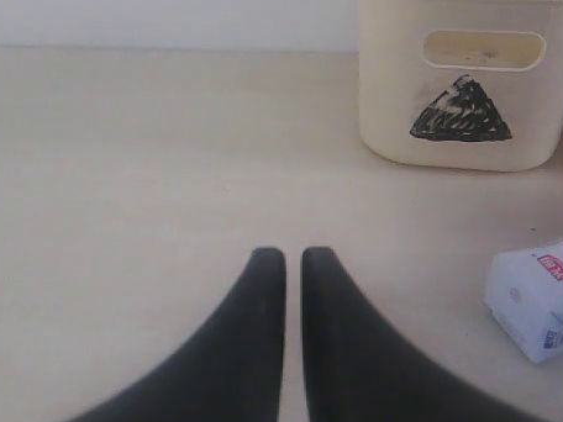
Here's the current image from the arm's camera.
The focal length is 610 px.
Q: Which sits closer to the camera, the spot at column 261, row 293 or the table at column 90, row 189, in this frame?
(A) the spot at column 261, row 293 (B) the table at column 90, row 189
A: A
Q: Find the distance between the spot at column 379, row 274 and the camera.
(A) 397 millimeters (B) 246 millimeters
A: A
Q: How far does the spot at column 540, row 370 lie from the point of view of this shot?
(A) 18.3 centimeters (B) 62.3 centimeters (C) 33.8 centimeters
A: C
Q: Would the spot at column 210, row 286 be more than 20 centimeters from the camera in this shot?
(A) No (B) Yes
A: B
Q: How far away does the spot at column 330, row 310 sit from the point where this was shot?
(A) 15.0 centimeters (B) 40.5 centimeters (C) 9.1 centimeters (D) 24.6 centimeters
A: C
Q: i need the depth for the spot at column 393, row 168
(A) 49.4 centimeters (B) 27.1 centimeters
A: A
